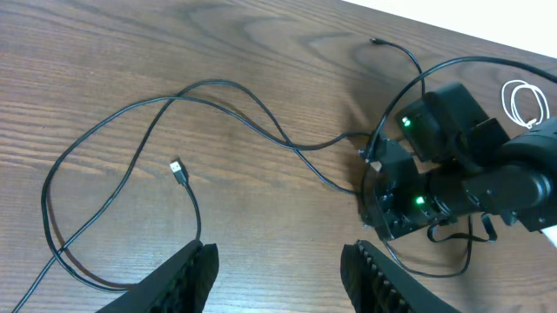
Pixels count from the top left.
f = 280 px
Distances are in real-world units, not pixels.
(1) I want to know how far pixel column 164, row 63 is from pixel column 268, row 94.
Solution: 15.8 centimetres
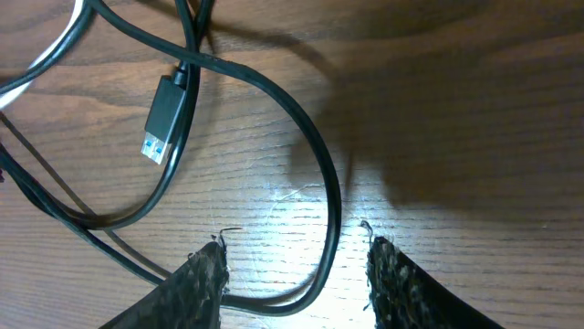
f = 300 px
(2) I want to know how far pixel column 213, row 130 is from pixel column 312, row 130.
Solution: 4.6 centimetres
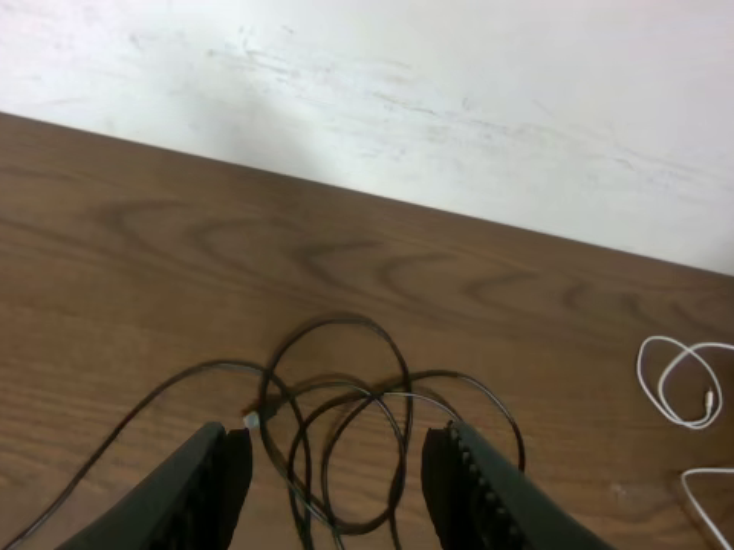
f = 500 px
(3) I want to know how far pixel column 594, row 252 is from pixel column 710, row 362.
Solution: 19.5 centimetres
